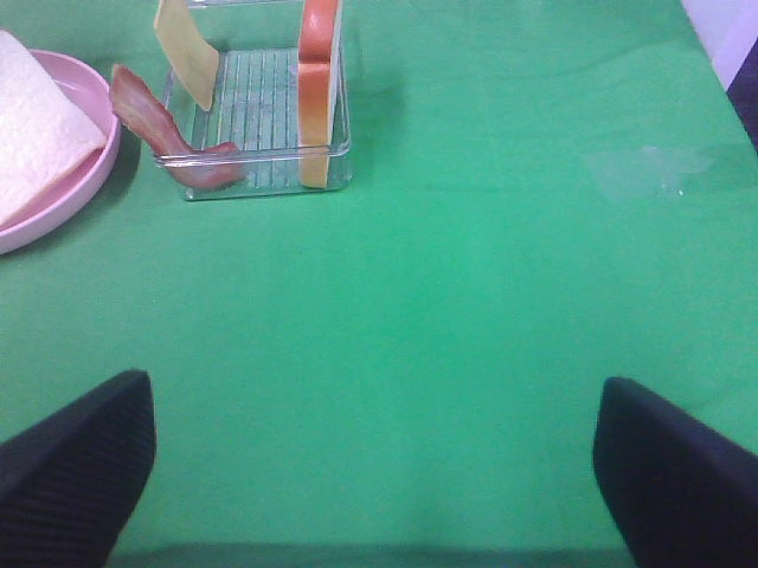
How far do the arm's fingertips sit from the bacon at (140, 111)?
Something like 32.3cm.
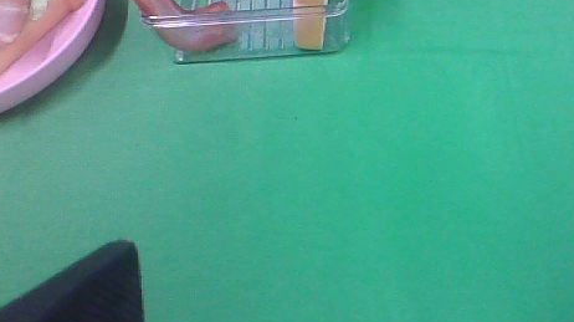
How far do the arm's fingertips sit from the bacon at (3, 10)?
Something like 41.4cm.
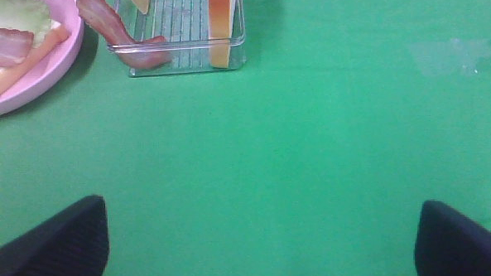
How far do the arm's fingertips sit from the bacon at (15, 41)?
Something like 41.4cm.
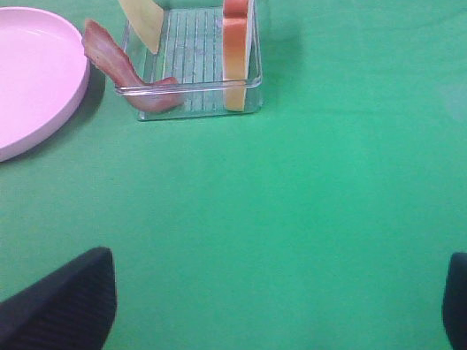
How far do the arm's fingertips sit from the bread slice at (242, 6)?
Something like 28.0cm.
